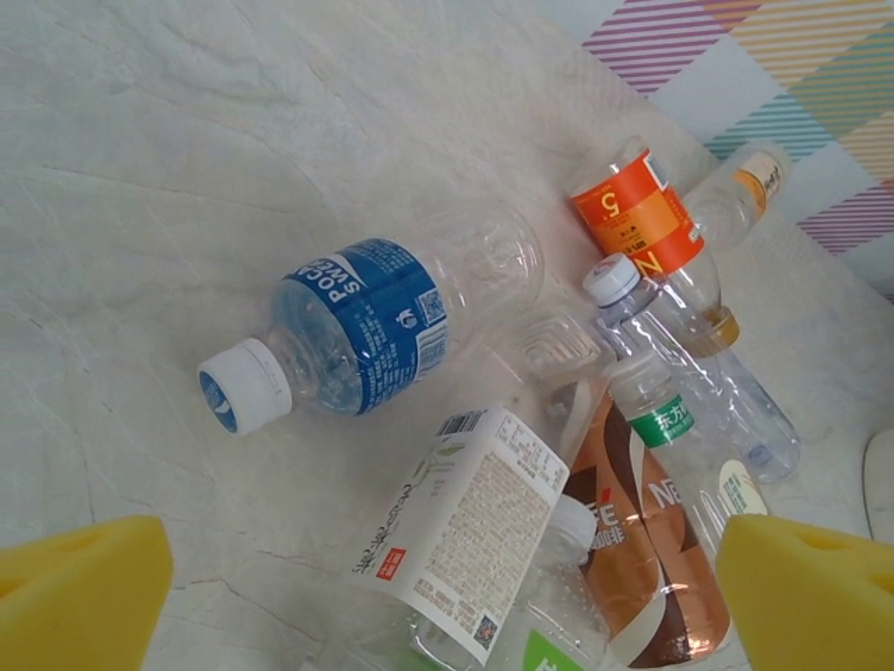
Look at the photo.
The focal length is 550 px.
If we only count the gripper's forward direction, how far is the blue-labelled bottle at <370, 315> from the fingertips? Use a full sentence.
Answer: In the pointing direction, the distance still to close between the jaws and the blue-labelled bottle at <370, 315> is 11.4cm.
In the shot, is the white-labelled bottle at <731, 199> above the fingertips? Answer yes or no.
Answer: Yes.
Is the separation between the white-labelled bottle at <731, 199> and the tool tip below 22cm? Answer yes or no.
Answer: no
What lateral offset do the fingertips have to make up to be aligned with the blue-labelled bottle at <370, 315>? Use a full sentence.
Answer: The left/right displacement of the blue-labelled bottle at <370, 315> relative to the tool tip is 2.5cm to the left.
